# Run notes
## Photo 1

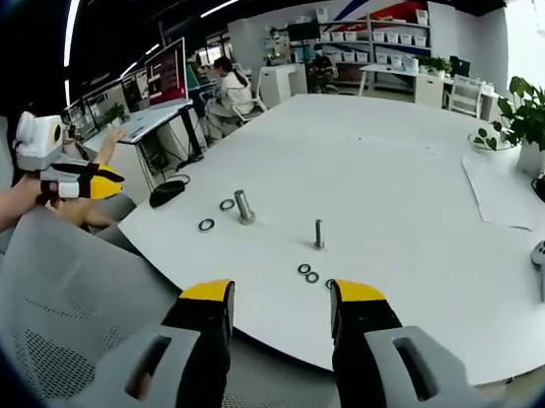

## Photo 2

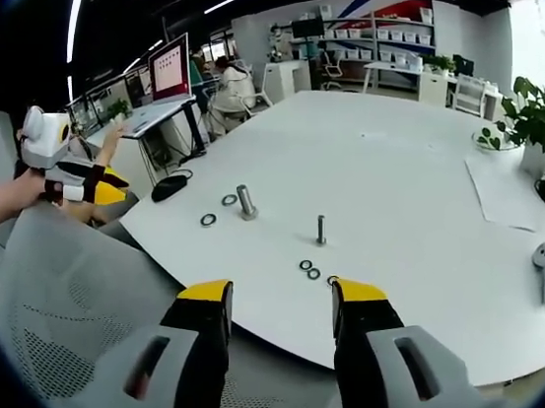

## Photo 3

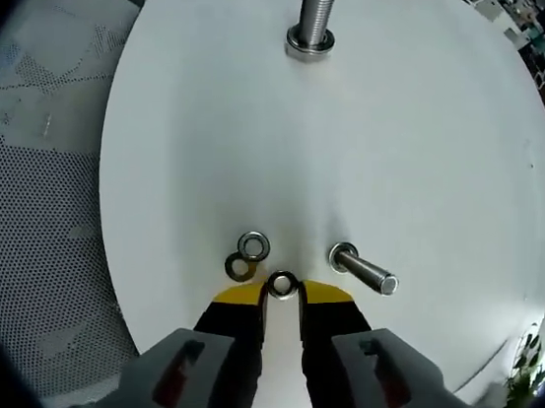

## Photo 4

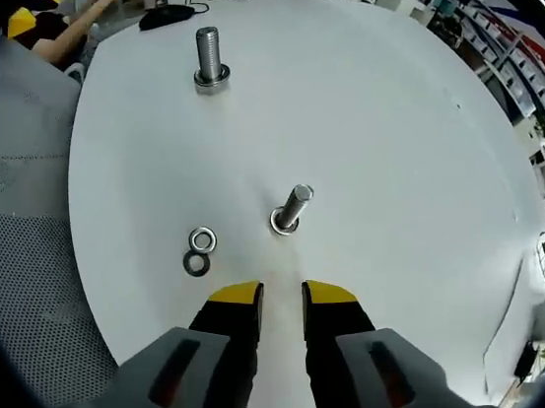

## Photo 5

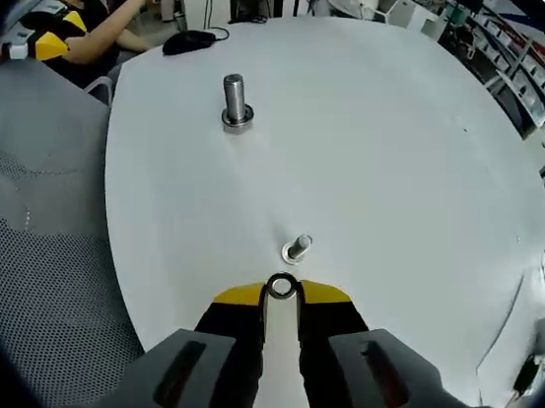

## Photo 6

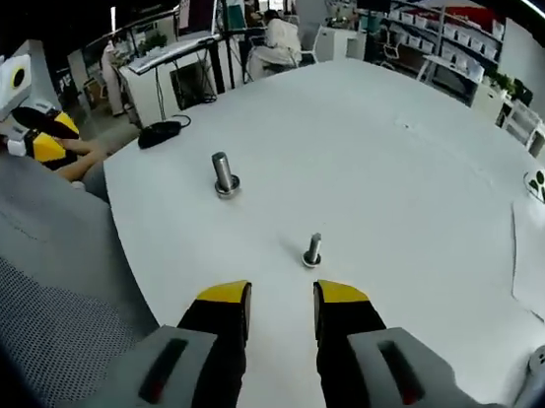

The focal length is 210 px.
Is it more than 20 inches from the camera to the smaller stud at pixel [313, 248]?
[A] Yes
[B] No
B
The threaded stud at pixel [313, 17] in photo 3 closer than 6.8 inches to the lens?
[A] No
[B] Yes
B
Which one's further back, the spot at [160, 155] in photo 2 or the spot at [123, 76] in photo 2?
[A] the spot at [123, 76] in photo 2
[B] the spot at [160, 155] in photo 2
A
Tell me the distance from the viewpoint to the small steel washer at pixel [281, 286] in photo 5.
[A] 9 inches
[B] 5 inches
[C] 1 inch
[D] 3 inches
B
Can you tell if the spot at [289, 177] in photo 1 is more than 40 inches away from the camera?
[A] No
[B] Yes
A
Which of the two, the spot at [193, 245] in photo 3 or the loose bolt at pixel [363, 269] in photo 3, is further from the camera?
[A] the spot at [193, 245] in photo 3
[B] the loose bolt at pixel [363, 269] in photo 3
A
